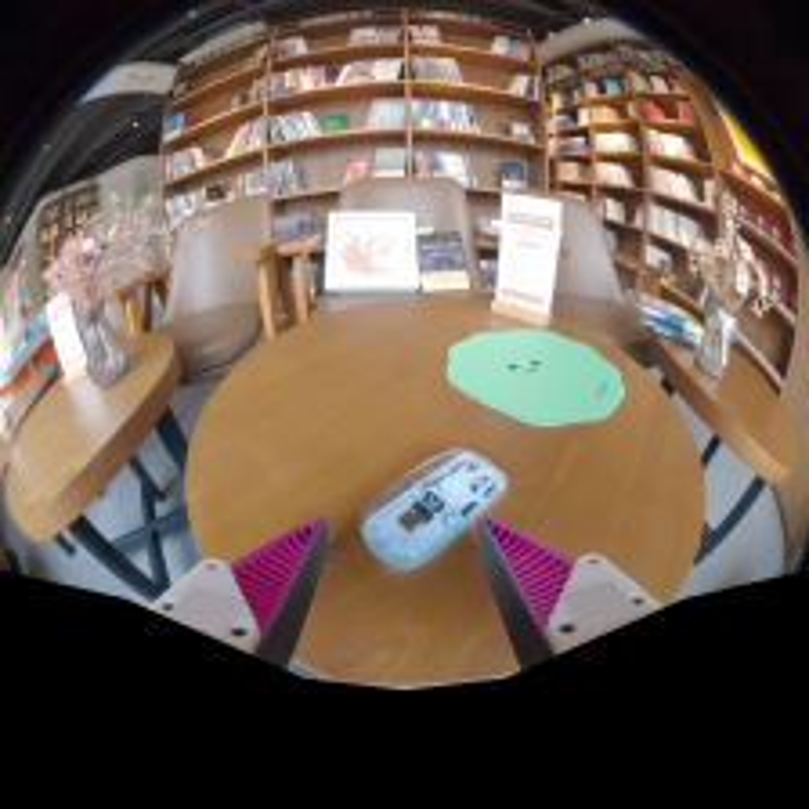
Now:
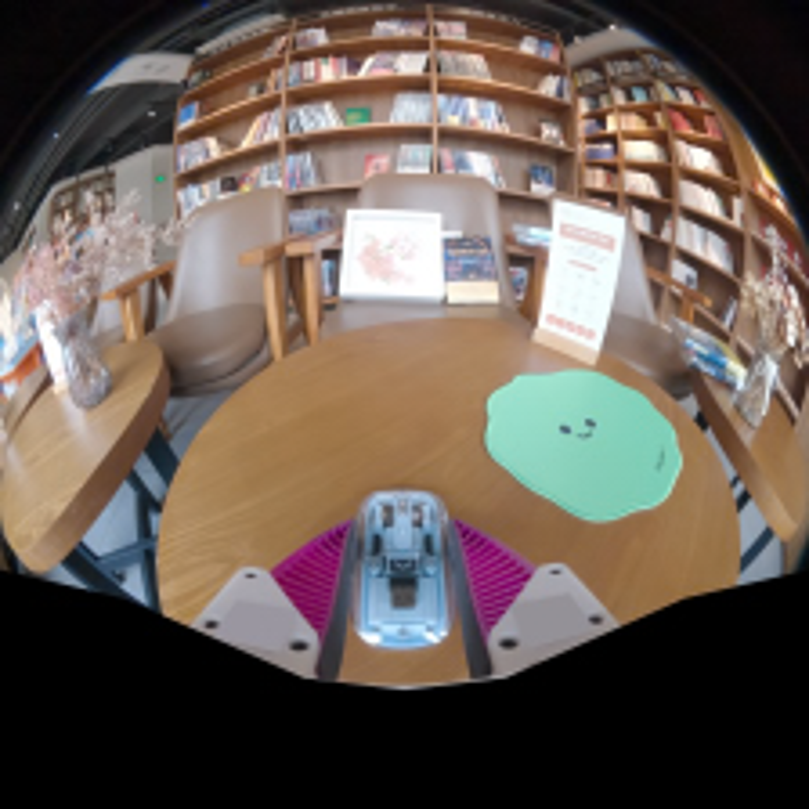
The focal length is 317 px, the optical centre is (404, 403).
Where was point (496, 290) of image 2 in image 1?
[466, 279]
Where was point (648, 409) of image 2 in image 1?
[593, 356]
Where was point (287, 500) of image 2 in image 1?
[294, 418]
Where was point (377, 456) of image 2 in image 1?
[362, 387]
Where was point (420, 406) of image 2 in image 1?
[395, 355]
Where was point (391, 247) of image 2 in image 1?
[370, 244]
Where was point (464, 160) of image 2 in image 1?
[437, 161]
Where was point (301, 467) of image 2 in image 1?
[304, 398]
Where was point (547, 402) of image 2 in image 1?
[499, 350]
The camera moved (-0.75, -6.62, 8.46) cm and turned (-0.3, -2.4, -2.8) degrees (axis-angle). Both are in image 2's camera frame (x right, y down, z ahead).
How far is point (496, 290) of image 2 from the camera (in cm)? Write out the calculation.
Same point in image 1: (466, 279)
Lens distortion: too large to triangulate
Estimated depth: about 85.9 cm
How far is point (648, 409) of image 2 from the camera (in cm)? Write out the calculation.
Same point in image 1: (593, 356)
Lens distortion: too large to triangulate
Estimated depth: about 31.4 cm
